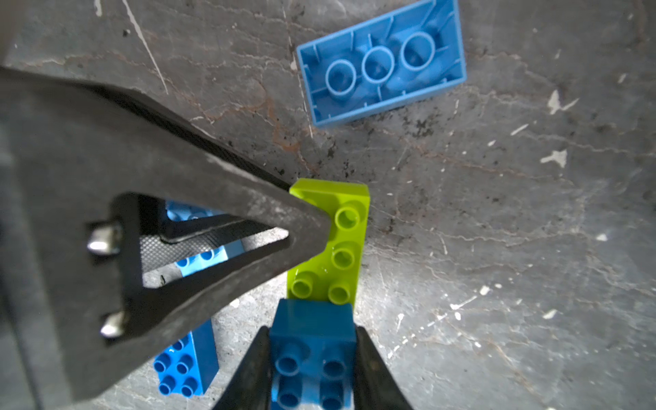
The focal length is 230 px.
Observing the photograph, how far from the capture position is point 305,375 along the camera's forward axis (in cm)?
8.4

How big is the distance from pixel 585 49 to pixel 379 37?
9.3 centimetres

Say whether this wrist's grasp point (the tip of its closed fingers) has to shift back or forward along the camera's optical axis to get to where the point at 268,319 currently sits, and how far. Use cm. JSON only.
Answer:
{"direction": "forward", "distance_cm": 5.9}

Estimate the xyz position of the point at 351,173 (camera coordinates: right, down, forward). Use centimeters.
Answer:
(2.0, -1.7, 12.8)

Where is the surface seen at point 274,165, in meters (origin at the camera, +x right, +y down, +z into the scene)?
(-0.025, -0.022, 0.133)

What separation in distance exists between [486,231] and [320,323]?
102mm

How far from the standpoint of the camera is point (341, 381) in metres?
0.084

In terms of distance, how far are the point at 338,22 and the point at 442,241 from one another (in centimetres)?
12.1

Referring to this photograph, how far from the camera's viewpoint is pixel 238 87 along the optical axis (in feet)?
0.418

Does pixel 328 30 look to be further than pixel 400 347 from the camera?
No

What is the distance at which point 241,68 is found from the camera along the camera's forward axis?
0.411 feet

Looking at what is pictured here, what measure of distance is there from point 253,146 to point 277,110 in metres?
0.024

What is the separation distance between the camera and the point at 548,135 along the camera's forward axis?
112 millimetres

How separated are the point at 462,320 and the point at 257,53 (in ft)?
0.600

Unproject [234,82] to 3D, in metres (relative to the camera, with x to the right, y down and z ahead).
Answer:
(-0.046, -0.064, 0.127)

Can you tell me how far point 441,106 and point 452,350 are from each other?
0.133 meters

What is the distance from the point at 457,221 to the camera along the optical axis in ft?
0.411

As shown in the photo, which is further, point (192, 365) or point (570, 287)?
point (192, 365)

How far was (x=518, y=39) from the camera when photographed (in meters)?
0.106

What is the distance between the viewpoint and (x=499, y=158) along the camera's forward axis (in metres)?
0.117

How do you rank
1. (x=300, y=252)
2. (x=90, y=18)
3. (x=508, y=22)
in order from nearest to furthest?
(x=300, y=252) → (x=508, y=22) → (x=90, y=18)

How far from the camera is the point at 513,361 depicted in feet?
0.448

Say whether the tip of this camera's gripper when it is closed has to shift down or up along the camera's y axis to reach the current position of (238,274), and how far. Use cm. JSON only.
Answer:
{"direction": "up", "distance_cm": 3.1}

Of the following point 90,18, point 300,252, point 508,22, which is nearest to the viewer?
point 300,252

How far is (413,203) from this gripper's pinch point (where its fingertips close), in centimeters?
8.0

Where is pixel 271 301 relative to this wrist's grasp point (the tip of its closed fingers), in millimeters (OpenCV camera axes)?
(-30, 8, 56)

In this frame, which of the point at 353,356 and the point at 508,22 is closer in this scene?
the point at 353,356
